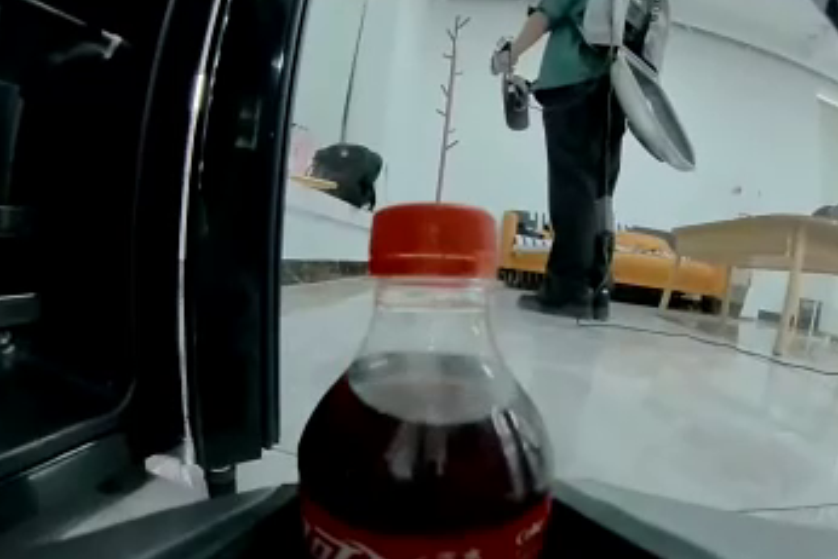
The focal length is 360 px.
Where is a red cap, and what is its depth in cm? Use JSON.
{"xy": [439, 240], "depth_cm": 7.6}
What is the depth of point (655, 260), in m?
2.300
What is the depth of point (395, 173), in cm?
250.3
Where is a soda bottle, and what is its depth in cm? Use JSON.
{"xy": [422, 456], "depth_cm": 6.6}
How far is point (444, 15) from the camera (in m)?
2.886
